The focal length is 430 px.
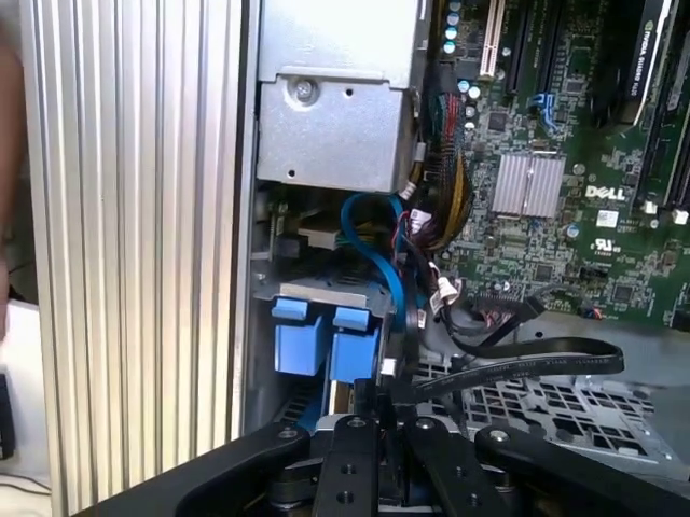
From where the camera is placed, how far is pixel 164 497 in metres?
0.08

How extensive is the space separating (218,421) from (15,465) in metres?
0.45

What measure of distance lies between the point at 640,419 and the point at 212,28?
44.3 cm

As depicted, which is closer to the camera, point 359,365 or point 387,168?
point 387,168

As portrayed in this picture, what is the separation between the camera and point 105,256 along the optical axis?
409mm

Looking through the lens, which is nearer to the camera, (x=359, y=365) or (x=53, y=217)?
(x=359, y=365)

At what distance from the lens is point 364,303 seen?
207mm

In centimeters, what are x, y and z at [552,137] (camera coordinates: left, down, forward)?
(-14.6, -8.9, 29.8)

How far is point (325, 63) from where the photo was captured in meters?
0.18

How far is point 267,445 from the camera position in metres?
0.10

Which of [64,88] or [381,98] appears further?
[64,88]

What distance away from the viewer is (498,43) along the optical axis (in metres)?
0.28

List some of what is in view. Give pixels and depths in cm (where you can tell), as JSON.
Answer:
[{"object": "blue wire", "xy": [387, 276]}, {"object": "disk", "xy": [353, 357], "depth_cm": 21.3}, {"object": "flat black cable", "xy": [528, 361]}]

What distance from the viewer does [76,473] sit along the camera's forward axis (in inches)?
18.44

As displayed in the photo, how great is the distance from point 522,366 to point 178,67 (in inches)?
13.87

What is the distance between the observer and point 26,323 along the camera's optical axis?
0.58 m

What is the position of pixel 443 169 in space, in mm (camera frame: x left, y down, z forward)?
(-56, -54, 245)

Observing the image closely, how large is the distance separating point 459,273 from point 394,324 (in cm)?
10.9
